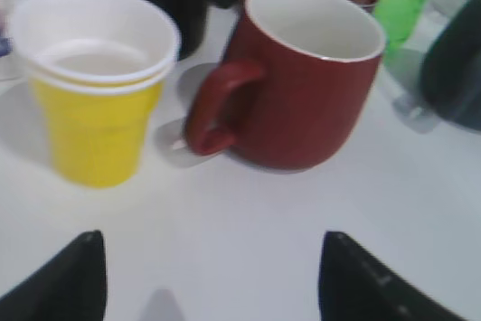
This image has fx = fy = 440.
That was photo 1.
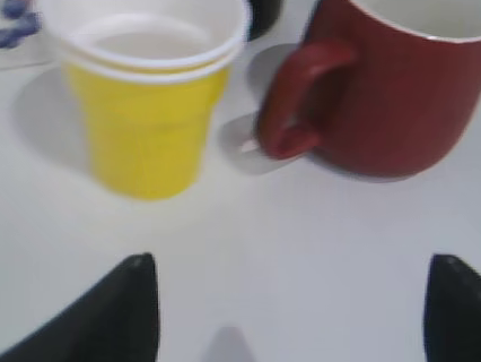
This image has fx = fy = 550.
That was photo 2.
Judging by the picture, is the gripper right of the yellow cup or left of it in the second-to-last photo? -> right
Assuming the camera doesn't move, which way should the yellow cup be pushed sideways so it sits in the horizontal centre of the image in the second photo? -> right
